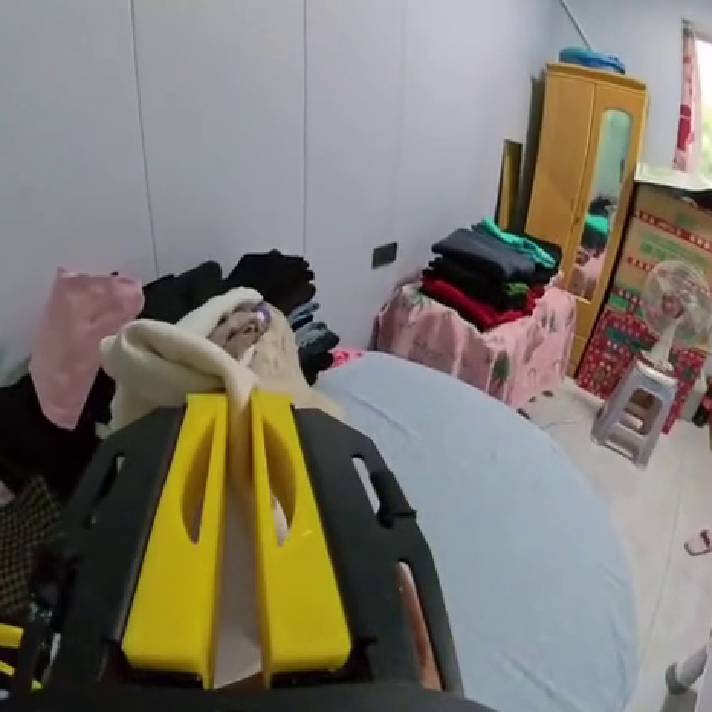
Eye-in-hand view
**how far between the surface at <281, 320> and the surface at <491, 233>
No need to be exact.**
~1.6 m

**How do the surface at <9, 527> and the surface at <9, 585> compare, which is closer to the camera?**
The surface at <9, 585>

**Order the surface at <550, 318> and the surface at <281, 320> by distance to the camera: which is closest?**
The surface at <281, 320>

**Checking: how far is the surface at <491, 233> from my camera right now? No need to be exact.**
~2.1 m

